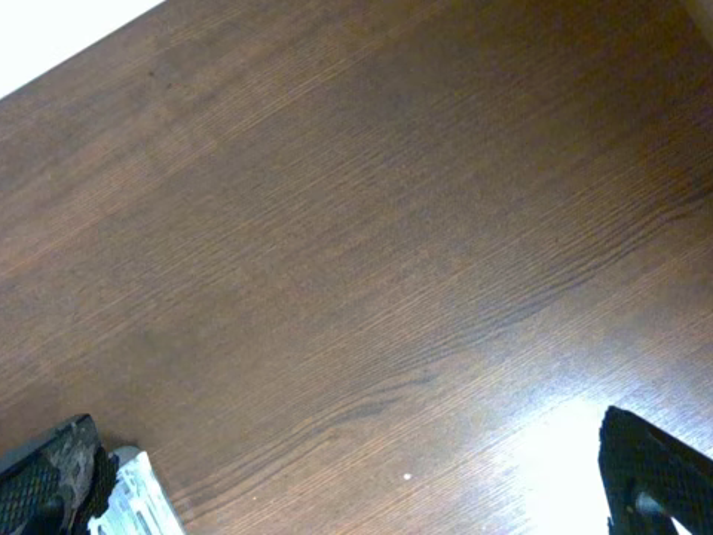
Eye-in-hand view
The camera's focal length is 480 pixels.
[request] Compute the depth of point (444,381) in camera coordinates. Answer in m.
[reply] 0.420 m
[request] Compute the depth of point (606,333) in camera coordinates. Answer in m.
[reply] 0.427 m
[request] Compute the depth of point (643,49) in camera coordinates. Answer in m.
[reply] 0.448 m
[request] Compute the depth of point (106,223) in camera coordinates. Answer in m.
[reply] 0.422 m
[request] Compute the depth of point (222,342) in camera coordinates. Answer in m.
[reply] 0.417 m
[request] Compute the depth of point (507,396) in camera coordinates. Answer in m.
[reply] 0.420 m
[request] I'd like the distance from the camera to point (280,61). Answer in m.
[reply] 0.438 m
